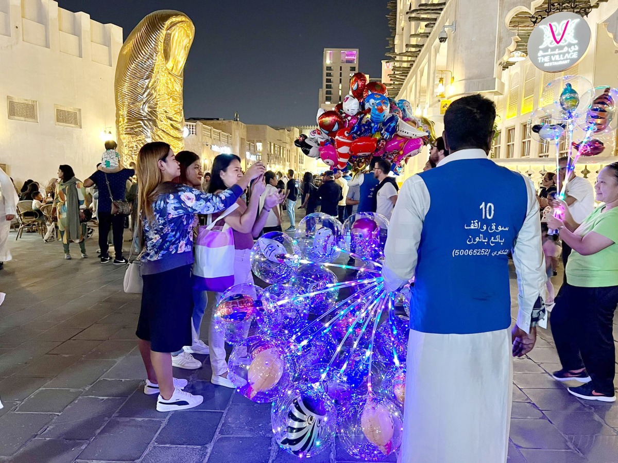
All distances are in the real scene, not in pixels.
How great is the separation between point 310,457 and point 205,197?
1562mm

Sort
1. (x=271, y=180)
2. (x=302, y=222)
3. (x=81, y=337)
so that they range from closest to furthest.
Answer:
(x=302, y=222) → (x=81, y=337) → (x=271, y=180)

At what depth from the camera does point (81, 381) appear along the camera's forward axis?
10.6 ft

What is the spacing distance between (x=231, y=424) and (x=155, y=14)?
1124 cm

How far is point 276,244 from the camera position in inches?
107

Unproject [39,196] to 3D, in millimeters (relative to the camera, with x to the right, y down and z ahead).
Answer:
(-7044, -910, 11539)

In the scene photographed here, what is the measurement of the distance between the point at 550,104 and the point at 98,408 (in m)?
4.76

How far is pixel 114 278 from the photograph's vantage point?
6.59 metres

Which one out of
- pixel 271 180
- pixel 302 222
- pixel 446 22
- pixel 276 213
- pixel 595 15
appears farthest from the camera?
pixel 446 22

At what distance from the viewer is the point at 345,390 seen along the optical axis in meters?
2.42

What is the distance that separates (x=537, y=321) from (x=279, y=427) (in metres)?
1.32

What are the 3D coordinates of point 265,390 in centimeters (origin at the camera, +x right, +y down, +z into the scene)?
(-24, 87, 241)

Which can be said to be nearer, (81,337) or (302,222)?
(302,222)

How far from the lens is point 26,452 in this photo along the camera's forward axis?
7.82 feet

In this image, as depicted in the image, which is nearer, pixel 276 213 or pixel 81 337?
pixel 81 337

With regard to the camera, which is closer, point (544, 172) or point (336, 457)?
point (336, 457)

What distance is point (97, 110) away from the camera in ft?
66.1

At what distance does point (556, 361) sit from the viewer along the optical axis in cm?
369

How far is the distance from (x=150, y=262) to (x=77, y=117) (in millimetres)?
19658

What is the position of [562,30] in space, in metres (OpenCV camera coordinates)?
(4.12, -3.28, 7.17)

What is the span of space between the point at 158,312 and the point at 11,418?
45.6 inches

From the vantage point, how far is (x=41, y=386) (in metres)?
3.16

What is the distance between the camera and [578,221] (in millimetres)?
4094
